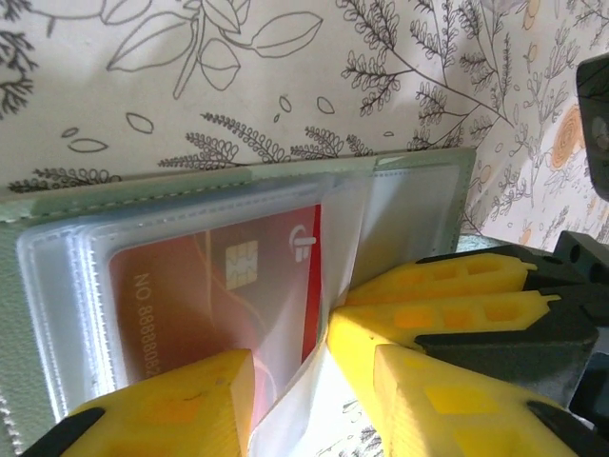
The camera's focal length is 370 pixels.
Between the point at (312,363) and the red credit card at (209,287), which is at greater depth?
The point at (312,363).
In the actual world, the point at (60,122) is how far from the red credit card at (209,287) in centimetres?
4.1 centimetres.
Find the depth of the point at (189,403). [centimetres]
6.7 centimetres.
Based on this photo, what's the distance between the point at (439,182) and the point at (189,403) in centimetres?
10.9 centimetres.
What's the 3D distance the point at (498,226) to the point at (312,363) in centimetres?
14.0 centimetres.
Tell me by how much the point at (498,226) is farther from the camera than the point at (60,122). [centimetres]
14.0 centimetres.
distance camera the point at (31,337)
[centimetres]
6.5 centimetres.
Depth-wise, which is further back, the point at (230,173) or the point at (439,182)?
The point at (439,182).
